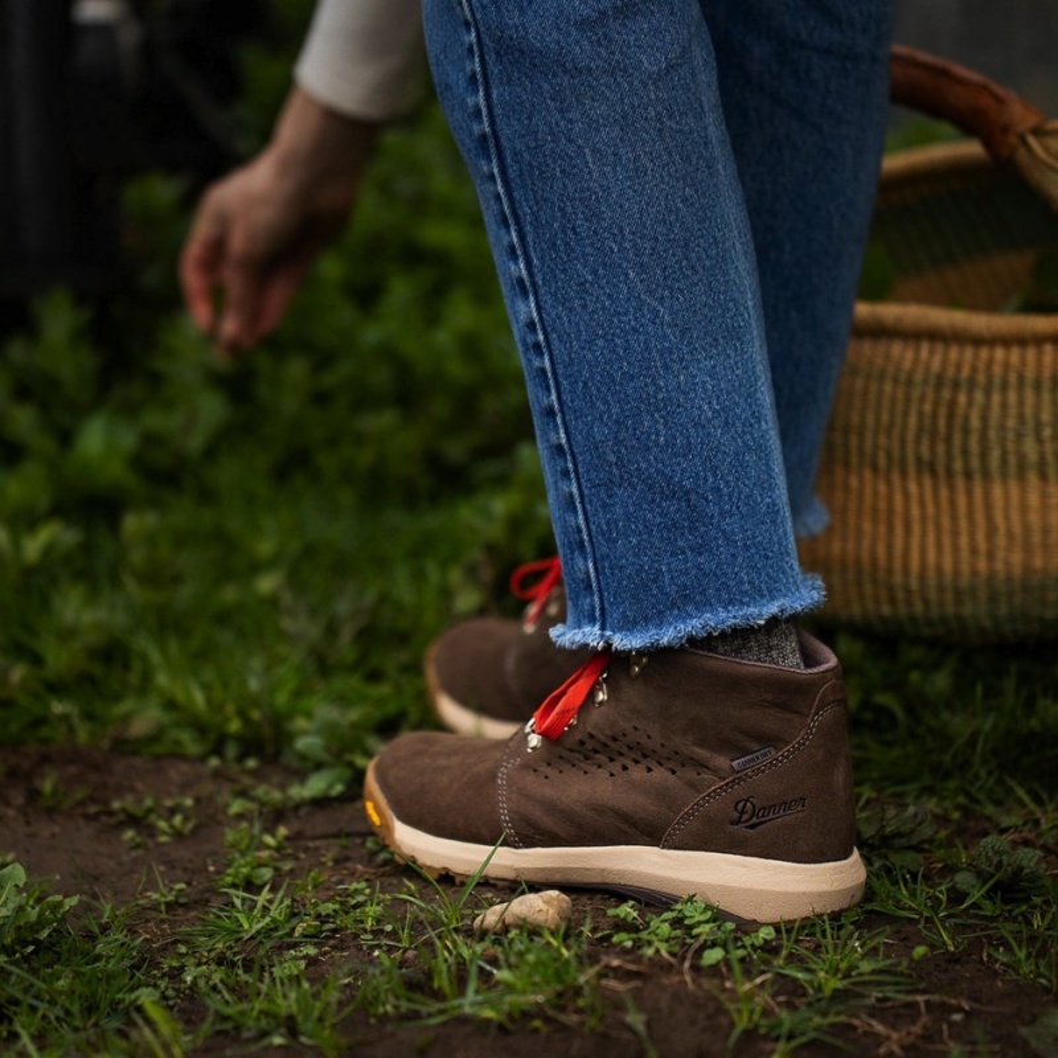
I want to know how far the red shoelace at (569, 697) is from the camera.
1177mm from the camera.
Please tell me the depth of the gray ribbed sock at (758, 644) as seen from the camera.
It's 1136mm away.
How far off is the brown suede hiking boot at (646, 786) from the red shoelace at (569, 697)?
Roughly 67mm in a straight line.
